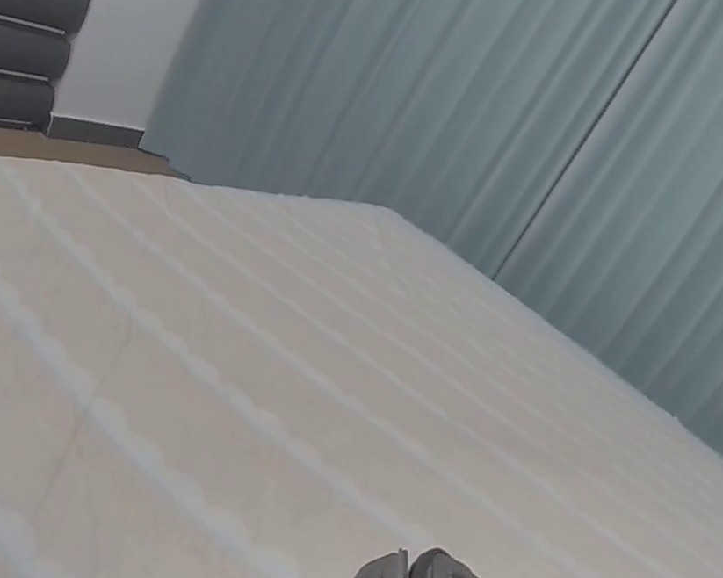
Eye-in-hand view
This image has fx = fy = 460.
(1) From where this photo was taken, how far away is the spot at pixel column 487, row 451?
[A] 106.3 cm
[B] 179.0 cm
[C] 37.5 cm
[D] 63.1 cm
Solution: [C] 37.5 cm
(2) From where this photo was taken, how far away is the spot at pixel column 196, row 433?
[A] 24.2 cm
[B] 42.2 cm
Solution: [A] 24.2 cm
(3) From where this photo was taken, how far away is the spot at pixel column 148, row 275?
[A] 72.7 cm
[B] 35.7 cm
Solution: [B] 35.7 cm
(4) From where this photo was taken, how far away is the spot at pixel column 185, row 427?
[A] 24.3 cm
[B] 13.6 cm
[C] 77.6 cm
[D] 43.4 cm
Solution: [A] 24.3 cm
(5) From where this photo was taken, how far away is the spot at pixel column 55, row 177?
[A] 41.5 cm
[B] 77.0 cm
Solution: [A] 41.5 cm
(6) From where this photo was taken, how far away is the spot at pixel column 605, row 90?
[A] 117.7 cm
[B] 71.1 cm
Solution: [A] 117.7 cm
